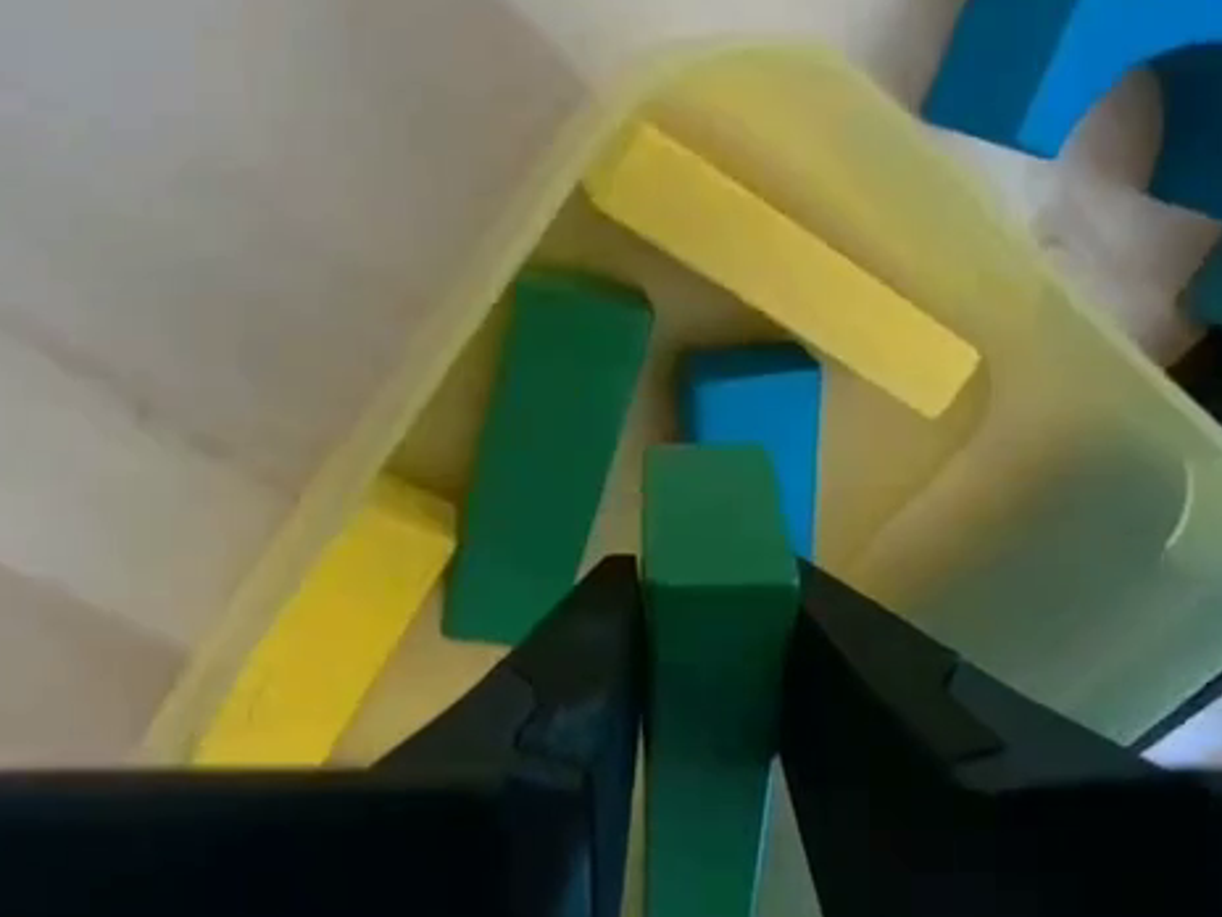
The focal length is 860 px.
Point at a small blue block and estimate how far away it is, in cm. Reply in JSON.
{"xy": [754, 407], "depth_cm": 15.8}
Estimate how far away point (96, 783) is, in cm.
3.5
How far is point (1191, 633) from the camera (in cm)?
15.4
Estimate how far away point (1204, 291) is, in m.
0.169
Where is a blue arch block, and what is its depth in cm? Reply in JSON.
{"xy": [1175, 90], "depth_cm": 15.1}
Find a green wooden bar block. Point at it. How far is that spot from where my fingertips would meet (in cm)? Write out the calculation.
Where the fingertips would meet: at (695, 599), depth: about 10.9 cm
Green wooden bar block: at (715, 581), depth: about 8.3 cm
Forward = object depth - fingertip depth = 8.3 - 10.9 = -2.6 cm
Right of the fingertips: about -0.1 cm
Down from the fingertips: about -0.6 cm
Total distance = sqrt(forward^2 + right^2 + down^2) = sqrt((-2.6)^2 + (-0.1)^2 + (-0.6)^2) = 2.7 cm
